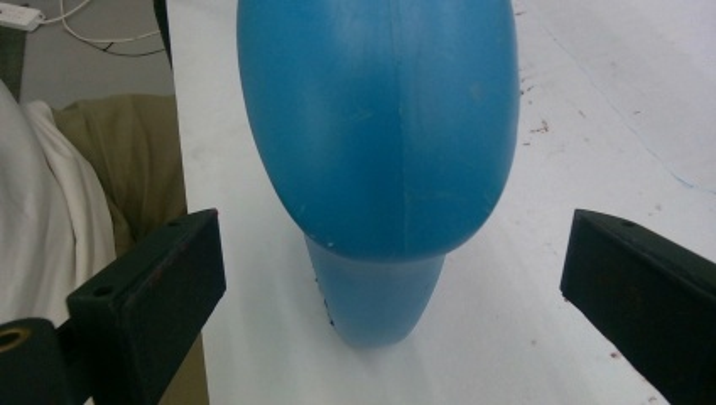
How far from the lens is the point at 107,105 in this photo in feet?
1.179

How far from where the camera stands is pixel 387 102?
53 mm

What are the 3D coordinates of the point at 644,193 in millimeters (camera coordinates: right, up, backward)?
(182, 6, -231)

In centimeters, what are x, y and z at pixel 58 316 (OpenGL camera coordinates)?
(-20.0, -7.7, -24.4)

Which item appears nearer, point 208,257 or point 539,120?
point 208,257

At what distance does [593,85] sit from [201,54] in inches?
12.16

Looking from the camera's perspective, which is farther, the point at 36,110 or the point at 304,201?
the point at 36,110

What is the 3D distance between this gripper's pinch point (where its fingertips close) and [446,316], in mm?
111

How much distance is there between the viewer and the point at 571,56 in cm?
28.9

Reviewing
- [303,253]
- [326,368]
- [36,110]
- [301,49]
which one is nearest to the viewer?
[301,49]

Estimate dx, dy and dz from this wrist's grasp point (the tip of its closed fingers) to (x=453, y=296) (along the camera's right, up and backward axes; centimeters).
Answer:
(4.5, -4.6, -9.2)

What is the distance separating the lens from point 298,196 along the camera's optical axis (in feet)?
0.201

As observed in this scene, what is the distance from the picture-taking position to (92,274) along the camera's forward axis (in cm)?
26.5

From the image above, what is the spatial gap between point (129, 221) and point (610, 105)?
418mm

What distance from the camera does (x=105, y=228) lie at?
297mm

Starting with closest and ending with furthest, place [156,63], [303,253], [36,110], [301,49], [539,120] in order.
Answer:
1. [301,49]
2. [303,253]
3. [539,120]
4. [36,110]
5. [156,63]

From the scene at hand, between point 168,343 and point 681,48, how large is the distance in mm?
396

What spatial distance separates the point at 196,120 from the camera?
10.56 inches

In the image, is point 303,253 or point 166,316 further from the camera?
point 303,253

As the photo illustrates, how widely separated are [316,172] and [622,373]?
0.209m

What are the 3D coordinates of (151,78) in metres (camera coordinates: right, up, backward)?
(-0.556, 0.334, -0.984)

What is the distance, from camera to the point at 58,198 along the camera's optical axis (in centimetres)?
27.7

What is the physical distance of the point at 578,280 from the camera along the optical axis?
8.8 centimetres

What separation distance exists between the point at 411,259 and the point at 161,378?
0.049 metres

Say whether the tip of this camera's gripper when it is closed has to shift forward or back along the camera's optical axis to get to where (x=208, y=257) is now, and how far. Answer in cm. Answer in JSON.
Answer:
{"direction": "back", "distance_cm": 2.9}

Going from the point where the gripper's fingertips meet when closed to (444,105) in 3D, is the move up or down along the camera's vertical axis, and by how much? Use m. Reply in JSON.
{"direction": "up", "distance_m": 0.021}

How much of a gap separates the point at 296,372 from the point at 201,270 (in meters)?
0.131
